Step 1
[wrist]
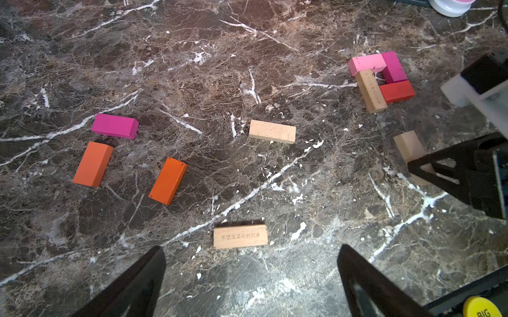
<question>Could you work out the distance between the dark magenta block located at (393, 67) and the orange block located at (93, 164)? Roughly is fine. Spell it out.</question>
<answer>Five hundred twenty-nine millimetres</answer>
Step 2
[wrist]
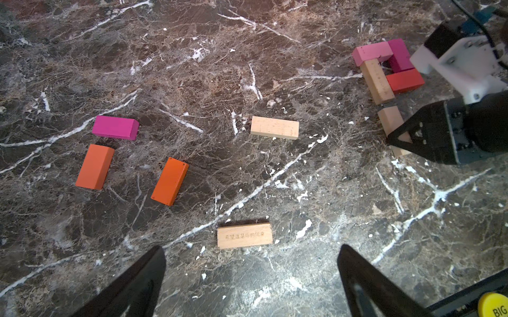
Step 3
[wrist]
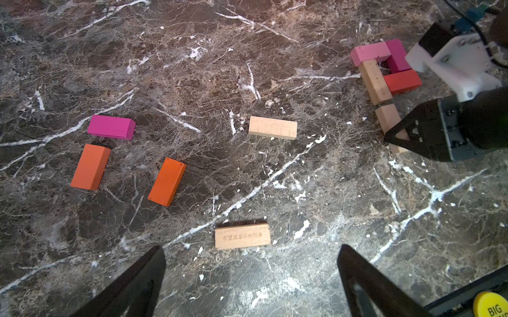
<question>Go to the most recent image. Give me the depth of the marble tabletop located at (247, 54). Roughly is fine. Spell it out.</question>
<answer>Three hundred twenty-five millimetres</answer>
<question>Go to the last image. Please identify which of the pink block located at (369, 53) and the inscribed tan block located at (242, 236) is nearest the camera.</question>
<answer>The inscribed tan block</answer>
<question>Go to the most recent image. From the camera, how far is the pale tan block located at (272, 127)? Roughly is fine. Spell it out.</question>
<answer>Two hundred seventy-eight millimetres</answer>
